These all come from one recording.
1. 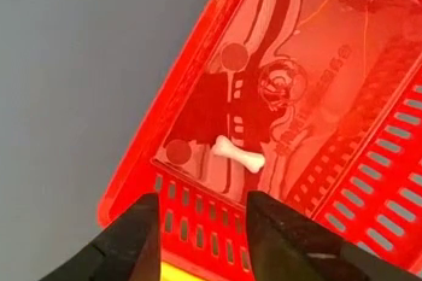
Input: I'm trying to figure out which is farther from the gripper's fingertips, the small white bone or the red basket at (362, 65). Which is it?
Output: red basket
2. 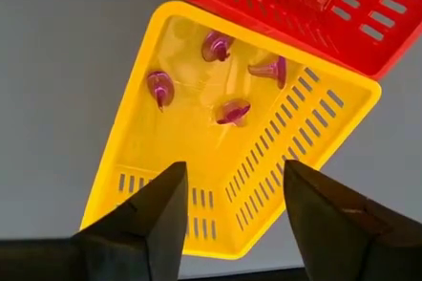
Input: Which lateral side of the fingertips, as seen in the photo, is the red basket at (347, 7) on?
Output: right
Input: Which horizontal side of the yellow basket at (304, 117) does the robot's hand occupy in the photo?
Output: left
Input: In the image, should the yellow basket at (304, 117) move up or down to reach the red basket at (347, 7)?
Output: up
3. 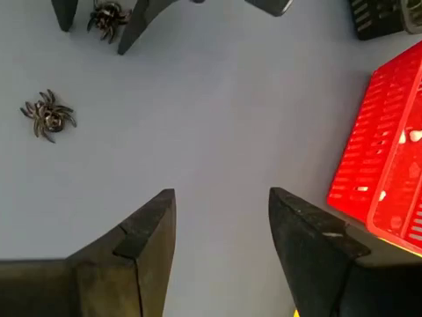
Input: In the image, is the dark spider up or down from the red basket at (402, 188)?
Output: up
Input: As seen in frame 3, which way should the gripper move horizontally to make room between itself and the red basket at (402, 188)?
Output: left
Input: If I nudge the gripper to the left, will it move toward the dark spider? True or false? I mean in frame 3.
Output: true
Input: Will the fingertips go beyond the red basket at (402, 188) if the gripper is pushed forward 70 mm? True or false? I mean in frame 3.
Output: false
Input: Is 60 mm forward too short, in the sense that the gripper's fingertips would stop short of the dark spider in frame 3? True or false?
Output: true
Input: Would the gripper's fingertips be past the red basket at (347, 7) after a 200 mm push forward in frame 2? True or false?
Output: true
